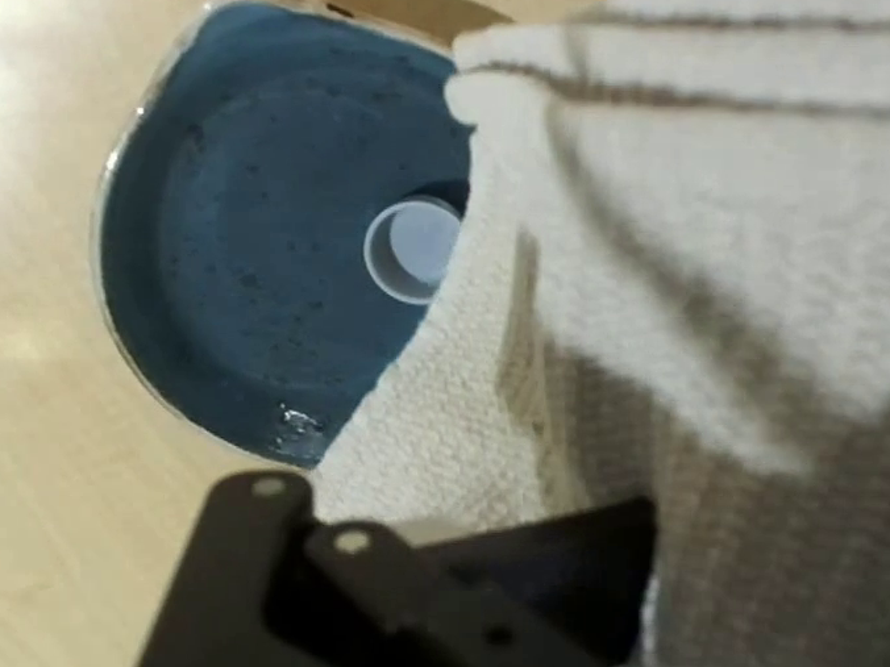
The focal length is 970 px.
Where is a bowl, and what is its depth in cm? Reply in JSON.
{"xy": [270, 238], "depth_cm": 38.9}
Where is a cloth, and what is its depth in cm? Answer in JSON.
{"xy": [822, 226], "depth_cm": 12.3}
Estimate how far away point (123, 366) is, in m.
0.415
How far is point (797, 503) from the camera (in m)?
0.124
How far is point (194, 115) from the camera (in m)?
0.353
